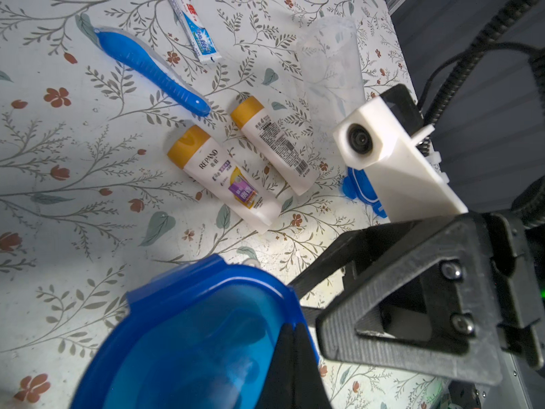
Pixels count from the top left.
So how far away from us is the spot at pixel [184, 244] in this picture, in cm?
22 cm

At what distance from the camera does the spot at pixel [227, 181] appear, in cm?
23 cm

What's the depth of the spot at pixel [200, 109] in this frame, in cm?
24 cm

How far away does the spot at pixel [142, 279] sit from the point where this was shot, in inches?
8 in

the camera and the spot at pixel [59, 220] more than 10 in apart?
no

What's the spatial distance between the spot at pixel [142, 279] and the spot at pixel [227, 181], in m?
0.11 m

